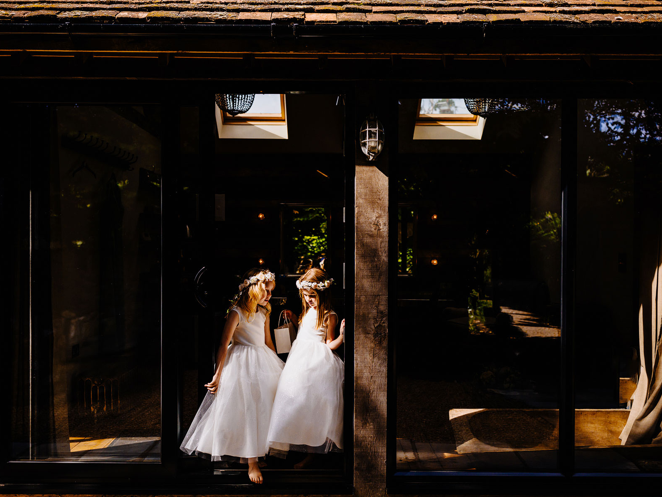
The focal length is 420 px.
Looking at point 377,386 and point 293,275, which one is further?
point 293,275

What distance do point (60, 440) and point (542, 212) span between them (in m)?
5.80

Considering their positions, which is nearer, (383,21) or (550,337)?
(383,21)

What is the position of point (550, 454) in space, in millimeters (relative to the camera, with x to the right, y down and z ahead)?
(1688, 1584, 3215)

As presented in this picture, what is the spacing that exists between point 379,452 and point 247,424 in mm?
952

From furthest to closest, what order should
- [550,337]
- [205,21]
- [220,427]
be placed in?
[550,337] → [220,427] → [205,21]

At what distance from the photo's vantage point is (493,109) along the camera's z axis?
5.24 m

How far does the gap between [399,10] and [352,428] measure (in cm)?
282

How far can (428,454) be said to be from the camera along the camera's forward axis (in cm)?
330

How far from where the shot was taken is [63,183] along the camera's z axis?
324 cm

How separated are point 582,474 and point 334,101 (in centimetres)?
458

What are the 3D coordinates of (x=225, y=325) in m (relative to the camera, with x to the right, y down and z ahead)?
(-0.79, 0.58, 3.10)

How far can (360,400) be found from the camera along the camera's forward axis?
9.43 ft

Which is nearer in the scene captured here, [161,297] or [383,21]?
[383,21]

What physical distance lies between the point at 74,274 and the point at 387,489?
112 inches

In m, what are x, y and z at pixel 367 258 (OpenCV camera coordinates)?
(0.25, 0.07, 2.85)

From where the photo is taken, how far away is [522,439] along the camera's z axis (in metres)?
3.60

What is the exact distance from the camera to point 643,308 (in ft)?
11.9

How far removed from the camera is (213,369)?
3236 mm

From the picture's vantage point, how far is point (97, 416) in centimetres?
333

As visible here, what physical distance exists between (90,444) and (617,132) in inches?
246

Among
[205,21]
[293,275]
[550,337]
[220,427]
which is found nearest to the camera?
[205,21]

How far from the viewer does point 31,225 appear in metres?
3.05
